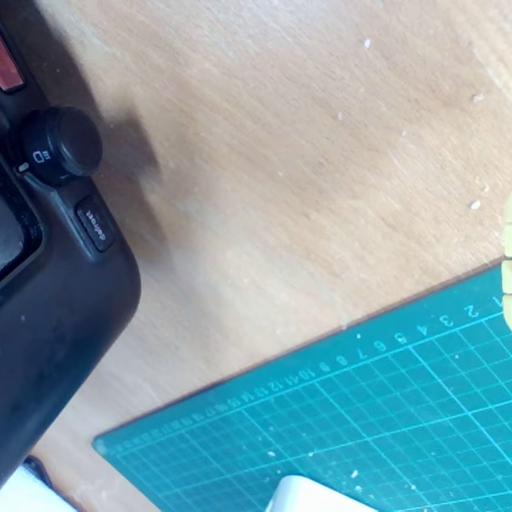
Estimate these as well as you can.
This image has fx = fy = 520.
1. If the items were numbered upward starting from the bottom of the picture, which of the small button at 92,212 or the round black knob gets the larger number?
the round black knob
2. To drag a selection box from the center of the round black knob to the center of the small button at 92,212 in top-origin pixel coordinates, would the y displacement be positive or negative?
positive
